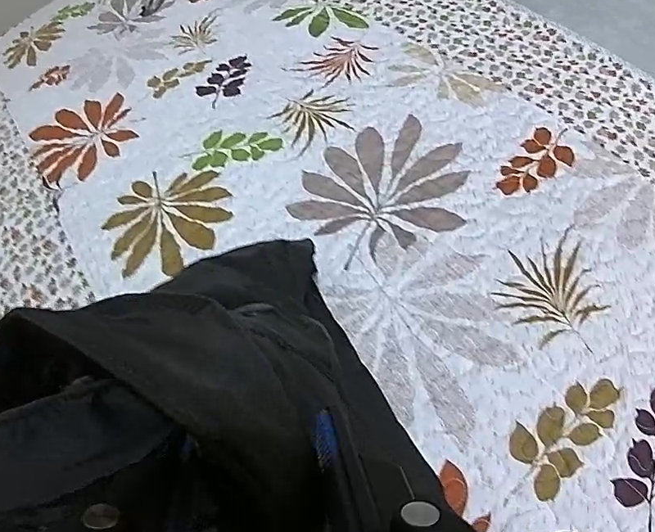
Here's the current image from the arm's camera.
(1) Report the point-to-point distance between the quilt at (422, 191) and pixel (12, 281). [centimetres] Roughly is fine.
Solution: 44
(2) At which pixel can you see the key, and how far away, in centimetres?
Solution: not in view
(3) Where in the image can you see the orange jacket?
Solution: not in frame
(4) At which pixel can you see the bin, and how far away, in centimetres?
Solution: not in this picture
